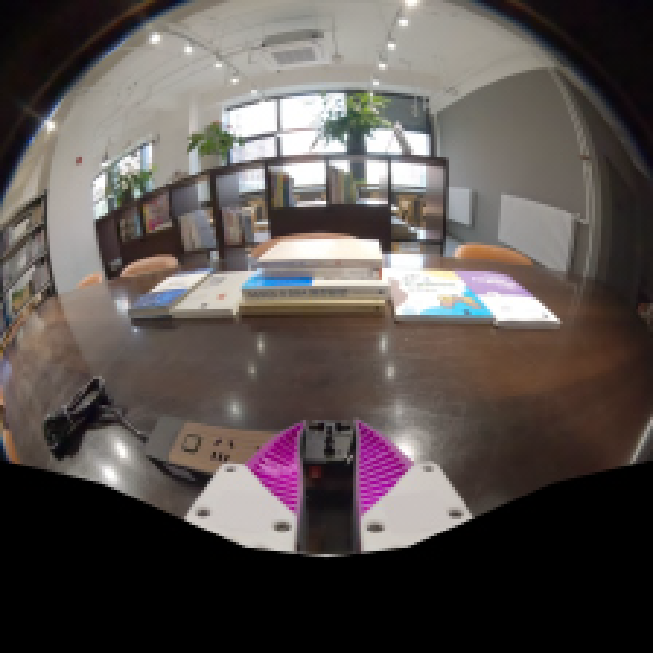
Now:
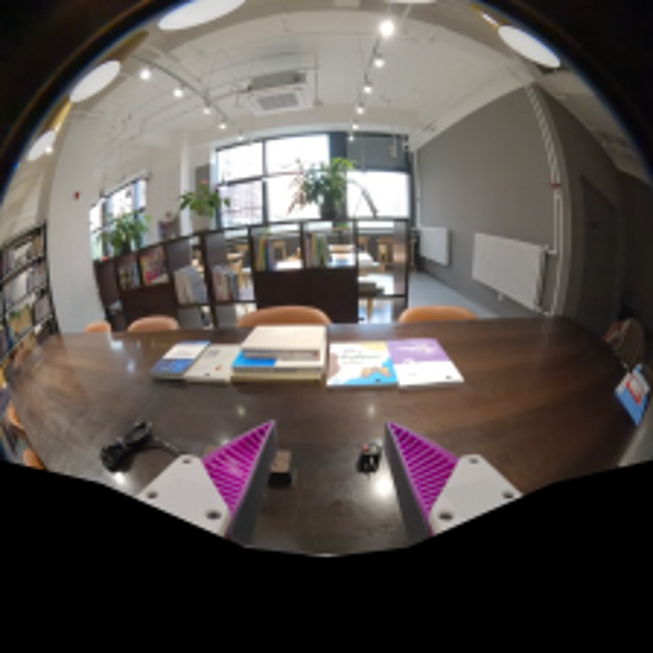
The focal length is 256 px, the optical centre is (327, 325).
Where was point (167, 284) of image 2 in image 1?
[172, 230]
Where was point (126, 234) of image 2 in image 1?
[129, 184]
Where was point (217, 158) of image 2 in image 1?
[228, 117]
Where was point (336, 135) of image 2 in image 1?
[354, 94]
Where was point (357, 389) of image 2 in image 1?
[439, 322]
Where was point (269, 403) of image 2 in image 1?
[304, 343]
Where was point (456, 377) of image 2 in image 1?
[552, 317]
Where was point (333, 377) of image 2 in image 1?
[402, 305]
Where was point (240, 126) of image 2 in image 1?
[253, 82]
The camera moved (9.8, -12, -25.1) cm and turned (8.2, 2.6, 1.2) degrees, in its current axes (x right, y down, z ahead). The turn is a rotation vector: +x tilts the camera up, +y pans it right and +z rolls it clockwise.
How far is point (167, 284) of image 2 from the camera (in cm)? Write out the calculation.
Match in image 1: (172, 230)
Lens distortion: too large to triangulate
Estimated depth ≈ 192.7 cm
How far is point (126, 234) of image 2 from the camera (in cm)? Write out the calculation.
Match in image 1: (129, 184)
Lens distortion: too large to triangulate
Estimated depth ≈ 176.9 cm
